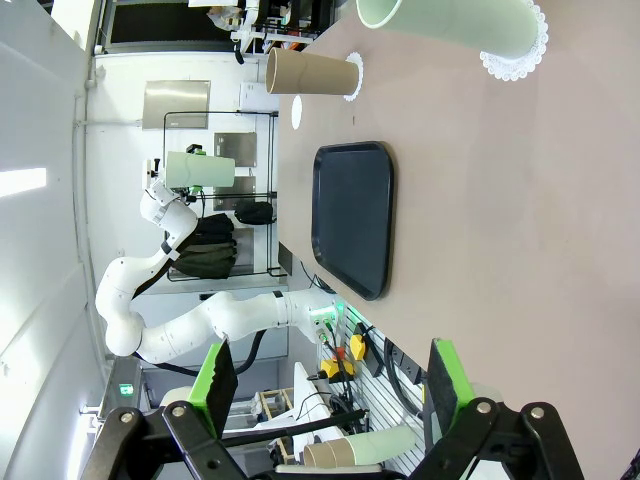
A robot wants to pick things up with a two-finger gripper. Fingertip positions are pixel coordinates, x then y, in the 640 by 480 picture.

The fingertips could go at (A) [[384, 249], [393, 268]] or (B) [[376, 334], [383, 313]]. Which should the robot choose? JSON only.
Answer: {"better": "A", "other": "misses"}

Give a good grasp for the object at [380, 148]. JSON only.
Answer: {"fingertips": [[372, 282], [372, 306]]}

